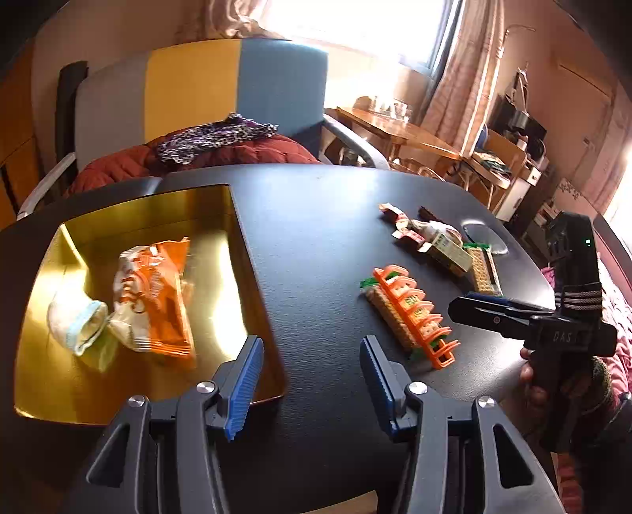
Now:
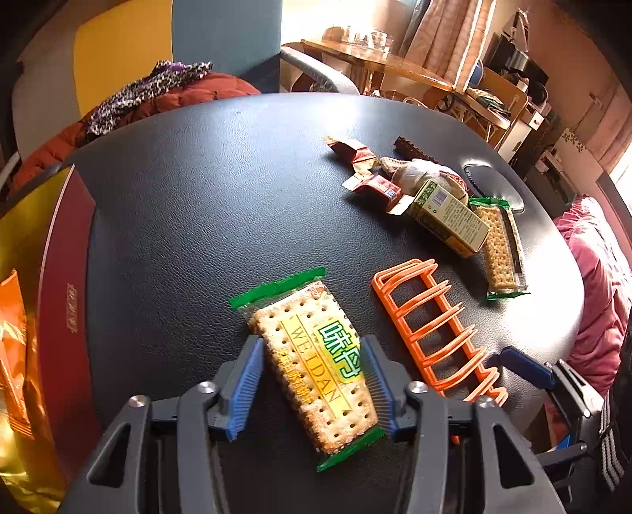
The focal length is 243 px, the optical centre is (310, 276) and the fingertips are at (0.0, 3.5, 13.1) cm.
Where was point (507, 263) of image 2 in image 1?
[486, 279]
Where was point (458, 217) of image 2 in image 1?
[456, 253]
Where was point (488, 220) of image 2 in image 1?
[474, 255]
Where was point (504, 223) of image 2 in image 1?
[484, 257]
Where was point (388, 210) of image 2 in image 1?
[418, 250]
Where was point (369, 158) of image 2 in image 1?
[405, 220]
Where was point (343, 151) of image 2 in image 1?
[390, 215]
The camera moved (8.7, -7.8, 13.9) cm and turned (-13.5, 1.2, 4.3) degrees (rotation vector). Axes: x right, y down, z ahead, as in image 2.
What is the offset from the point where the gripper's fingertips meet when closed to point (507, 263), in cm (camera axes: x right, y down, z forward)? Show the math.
Same point in image 1: (486, 279)
Lens distortion: noticeable, but triangulation still works here
Without the rotation = (486, 279) rotated by (13.5, -1.2, -4.3) degrees = (481, 208)
Disparity in y = 208 - 263 = -55 px
Pixels from centre = 208 - 276 = -68 px
Depth = (focal length × move down - pixels from centre × move ahead) / disparity = (243 × (-7.8) - (-68) × 13.9) / (-55) = (-1895.4 - (-945.2)) / (-55) = -950.2 / (-55) = 17.3 cm
Right of the camera ≈ 18.5 cm
Down from the camera ≈ -1.2 cm
Offset = (right, down, depth) - fingertips = (18.5, -1.2, 17.3) - (0.0, 3.5, 13.1) = (18.5, -4.7, 4.2) cm
Between the fingers? no
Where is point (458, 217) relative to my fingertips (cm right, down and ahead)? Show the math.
Same point in image 1: (456, 253)
Lens distortion: noticeable, but triangulation still works here
Without the rotation = (456, 253) rotated by (13.5, -1.2, -4.3) degrees = (453, 182)
Disparity in y = 182 - 217 = -35 px
Pixels from centre = 182 - 276 = -94 px
Depth = (focal length × move down - pixels from centre × move ahead) / disparity = (243 × (-7.8) - (-94) × 13.9) / (-35) = (-1895.4 - (-1306.6)) / (-35) = -588.8 / (-35) = 16.8 cm
Right of the camera ≈ 12.1 cm
Down from the camera ≈ -4.9 cm
Offset = (right, down, depth) - fingertips = (12.1, -4.9, 16.8) - (0.0, 3.5, 13.1) = (12.1, -8.4, 3.7) cm
Between the fingers? no
